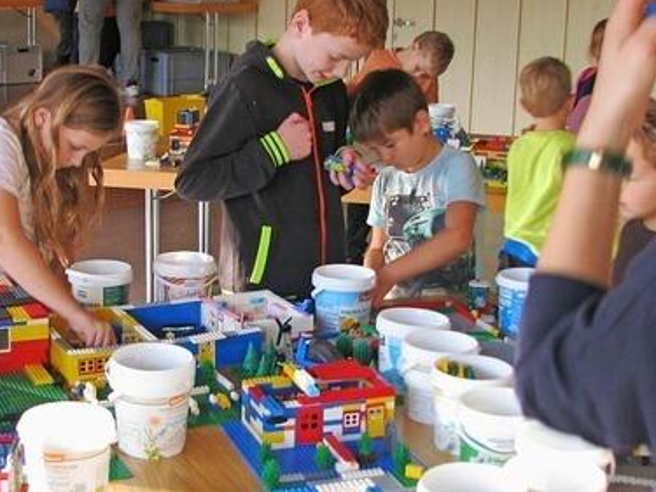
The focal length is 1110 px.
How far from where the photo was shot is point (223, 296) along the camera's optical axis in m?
2.32

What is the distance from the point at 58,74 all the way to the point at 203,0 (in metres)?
7.11

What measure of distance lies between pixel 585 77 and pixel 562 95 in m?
0.57

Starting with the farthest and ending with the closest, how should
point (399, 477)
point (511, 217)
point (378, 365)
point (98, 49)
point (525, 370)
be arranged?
point (98, 49)
point (511, 217)
point (378, 365)
point (399, 477)
point (525, 370)

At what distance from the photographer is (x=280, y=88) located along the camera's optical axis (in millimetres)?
2706

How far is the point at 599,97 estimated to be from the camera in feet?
3.66

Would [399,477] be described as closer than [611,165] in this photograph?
No

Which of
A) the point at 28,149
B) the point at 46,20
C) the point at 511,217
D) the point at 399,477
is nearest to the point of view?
the point at 399,477

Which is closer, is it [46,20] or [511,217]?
[511,217]

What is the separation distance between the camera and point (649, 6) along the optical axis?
1129 millimetres

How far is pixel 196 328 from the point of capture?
223cm

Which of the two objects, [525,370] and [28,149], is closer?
[525,370]

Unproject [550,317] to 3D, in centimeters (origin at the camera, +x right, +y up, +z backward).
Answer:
(20, -7, -103)

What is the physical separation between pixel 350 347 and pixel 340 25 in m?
0.82

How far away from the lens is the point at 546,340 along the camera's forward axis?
1.02m

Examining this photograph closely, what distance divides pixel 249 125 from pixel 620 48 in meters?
1.63

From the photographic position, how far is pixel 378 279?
255cm

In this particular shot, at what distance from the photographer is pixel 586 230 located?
1051 mm

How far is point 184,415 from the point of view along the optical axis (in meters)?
1.74

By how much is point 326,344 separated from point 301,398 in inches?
14.6

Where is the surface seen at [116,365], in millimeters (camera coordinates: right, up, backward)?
(-328, -185, -1712)

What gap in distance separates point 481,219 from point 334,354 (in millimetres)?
2520

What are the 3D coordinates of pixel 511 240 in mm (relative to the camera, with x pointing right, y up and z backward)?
(495, 15, -3046)
